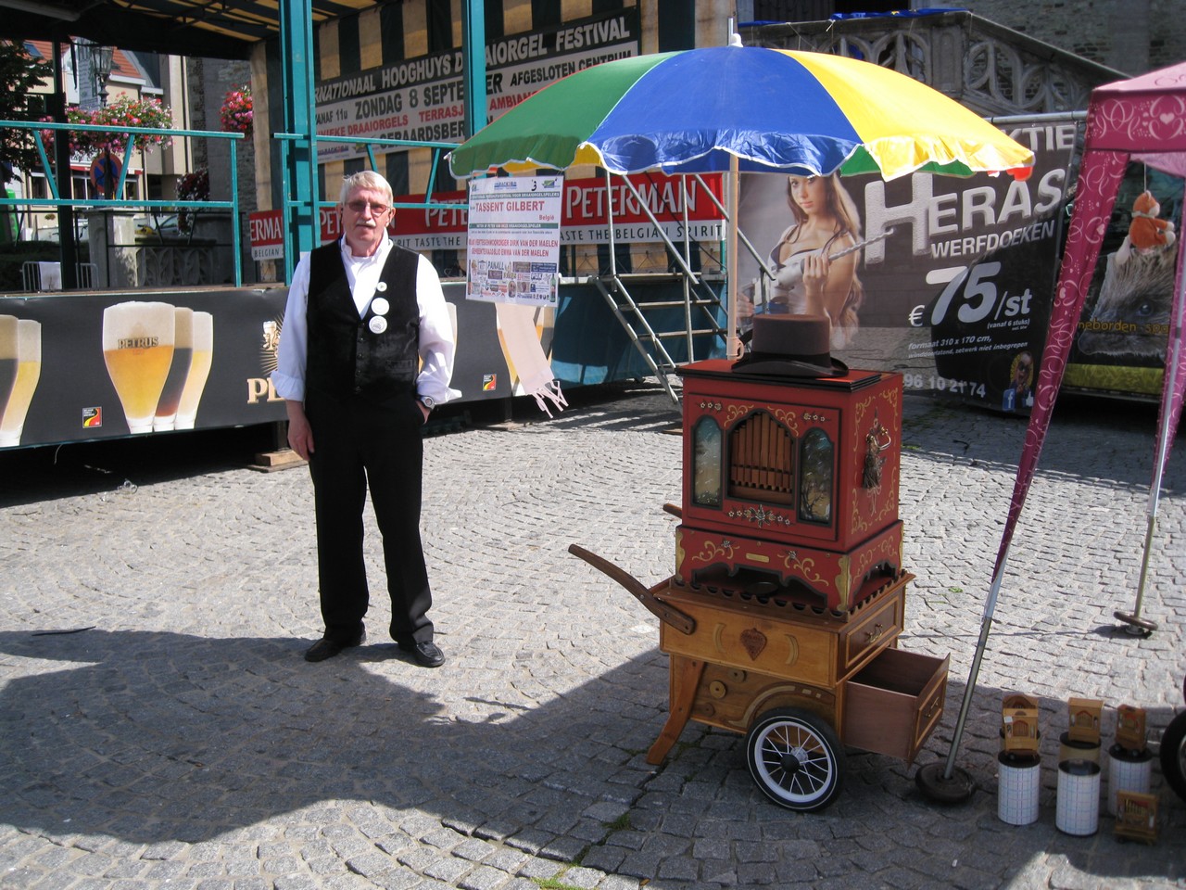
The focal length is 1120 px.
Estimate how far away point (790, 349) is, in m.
3.68
